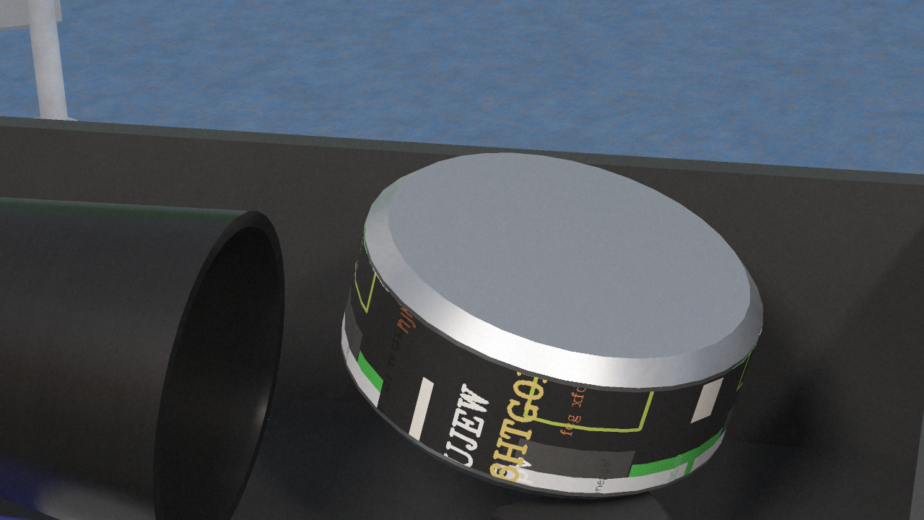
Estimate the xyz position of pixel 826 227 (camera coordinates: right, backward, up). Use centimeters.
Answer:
(8.7, -46.8, 0.8)

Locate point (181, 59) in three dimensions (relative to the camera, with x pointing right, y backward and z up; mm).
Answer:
(-540, -3803, 386)

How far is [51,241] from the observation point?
36.8 cm

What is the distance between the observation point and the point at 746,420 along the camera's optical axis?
1.621ft

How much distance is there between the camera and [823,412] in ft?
1.60

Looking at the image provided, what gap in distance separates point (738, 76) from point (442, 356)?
3.27 meters

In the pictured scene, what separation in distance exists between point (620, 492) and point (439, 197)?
0.07 meters

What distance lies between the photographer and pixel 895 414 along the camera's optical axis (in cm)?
48.3

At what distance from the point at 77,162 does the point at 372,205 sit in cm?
13.3

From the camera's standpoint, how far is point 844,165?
3.16 metres

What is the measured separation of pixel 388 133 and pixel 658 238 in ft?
9.74

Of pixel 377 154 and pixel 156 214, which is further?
pixel 377 154

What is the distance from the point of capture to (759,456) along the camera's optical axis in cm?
48.9

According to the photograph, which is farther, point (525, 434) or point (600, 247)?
point (600, 247)

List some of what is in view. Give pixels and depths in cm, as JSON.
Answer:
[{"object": "can", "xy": [548, 325], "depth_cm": 38.1}]

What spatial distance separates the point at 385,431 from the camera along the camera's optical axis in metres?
0.51

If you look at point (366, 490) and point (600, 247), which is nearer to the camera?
point (600, 247)

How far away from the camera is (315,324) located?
517mm
